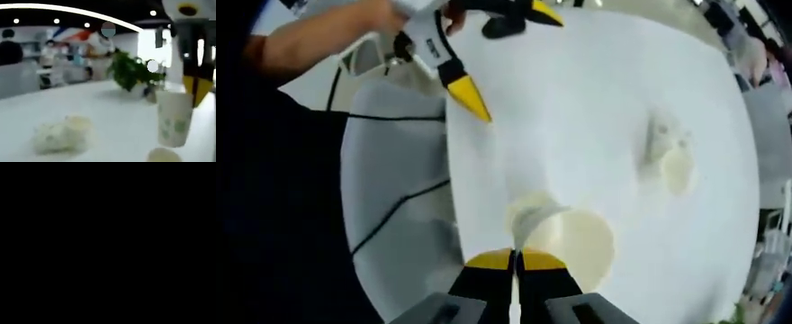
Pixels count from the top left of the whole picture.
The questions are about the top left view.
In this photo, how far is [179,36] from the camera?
0.634ft

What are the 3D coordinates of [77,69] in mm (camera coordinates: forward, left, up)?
(3139, 673, 256)

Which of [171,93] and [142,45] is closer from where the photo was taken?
[171,93]

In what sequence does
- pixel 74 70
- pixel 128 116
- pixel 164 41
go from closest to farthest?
pixel 128 116 < pixel 164 41 < pixel 74 70

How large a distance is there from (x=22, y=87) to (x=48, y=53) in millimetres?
3341

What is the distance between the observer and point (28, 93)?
101.1cm

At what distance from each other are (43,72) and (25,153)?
2678mm

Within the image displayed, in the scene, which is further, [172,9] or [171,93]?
[171,93]

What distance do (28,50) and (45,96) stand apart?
4487mm

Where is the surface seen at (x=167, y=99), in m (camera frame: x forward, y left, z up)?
(0.193, -0.087, -0.023)

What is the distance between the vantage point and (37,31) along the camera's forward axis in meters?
4.662

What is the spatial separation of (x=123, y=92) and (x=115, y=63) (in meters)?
0.282

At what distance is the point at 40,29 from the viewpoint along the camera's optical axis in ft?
15.585

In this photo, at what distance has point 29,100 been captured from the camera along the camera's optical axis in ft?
2.691

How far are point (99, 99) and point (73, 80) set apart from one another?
225.0cm

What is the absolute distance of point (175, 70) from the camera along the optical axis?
202.59 inches

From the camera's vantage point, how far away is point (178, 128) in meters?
0.183

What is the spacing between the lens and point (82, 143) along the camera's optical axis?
1.295ft

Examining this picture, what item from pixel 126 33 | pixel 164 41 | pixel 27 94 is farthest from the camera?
pixel 126 33

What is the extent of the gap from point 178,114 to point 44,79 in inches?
114.68

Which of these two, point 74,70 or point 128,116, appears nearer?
point 128,116

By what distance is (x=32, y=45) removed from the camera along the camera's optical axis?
15.038 ft

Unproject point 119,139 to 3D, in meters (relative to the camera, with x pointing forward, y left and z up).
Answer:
(0.433, -0.043, -0.189)
